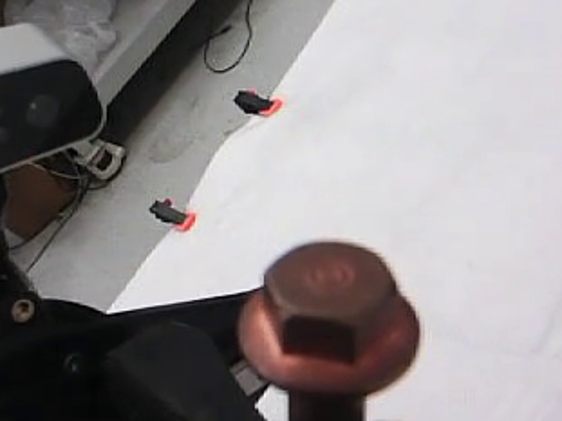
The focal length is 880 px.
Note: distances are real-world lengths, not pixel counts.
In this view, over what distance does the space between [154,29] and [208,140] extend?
45.1 centimetres

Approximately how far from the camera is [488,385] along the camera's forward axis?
0.483 metres

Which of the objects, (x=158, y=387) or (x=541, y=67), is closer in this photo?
(x=158, y=387)

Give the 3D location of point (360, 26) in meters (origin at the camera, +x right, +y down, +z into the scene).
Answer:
(0.069, -0.159, 0.768)

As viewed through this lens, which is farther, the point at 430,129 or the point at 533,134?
the point at 430,129

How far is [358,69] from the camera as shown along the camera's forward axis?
0.732 meters

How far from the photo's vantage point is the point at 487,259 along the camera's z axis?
1.751ft

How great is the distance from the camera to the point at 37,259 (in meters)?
2.482

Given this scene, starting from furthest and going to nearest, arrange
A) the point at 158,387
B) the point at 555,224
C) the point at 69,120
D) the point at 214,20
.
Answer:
1. the point at 214,20
2. the point at 555,224
3. the point at 69,120
4. the point at 158,387

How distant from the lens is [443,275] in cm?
54.8

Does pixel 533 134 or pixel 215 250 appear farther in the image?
pixel 215 250

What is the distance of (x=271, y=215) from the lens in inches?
27.21

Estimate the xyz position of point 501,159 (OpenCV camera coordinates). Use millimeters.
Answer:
(143, -33, 575)

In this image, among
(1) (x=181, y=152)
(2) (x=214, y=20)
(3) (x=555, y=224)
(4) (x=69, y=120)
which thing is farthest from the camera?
(2) (x=214, y=20)

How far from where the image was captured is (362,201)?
25.06 inches

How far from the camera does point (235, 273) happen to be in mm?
678

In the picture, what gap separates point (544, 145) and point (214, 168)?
31.8cm

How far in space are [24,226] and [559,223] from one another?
7.311 feet

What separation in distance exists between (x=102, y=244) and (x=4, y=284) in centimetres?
215.2

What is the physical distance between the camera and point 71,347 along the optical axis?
0.183 meters

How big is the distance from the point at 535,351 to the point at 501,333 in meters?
0.026

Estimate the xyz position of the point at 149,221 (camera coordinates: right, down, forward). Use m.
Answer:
(-0.330, 0.027, 2.247)
